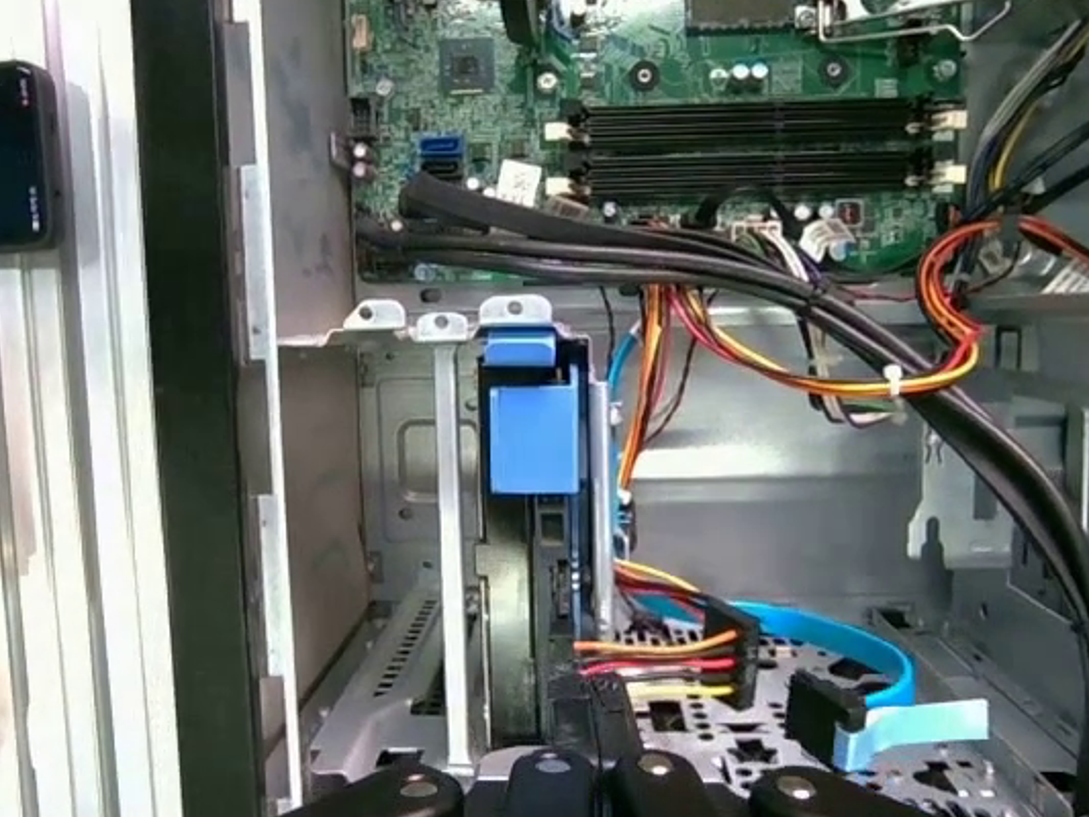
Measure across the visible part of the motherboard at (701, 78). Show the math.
True span ≈ 24.7 cm
Edge pixels: (348, 70), (961, 84)
Span in pixels = √((961 − 348)² + (84 − 70)²) = 613 px
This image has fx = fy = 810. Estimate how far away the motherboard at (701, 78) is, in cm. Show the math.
Distance from the camera = focal length × true span ÷ span in pixels = 810 × 24.7 ÷ 613 = 32.6 cm
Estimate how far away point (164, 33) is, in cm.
17.7
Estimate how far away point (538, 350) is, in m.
0.191
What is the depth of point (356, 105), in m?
0.324
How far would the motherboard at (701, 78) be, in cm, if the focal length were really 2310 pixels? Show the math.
Distance from the camera = focal length × true span ÷ span in pixels = 2310 × 24.7 ÷ 613 = 93.1 cm
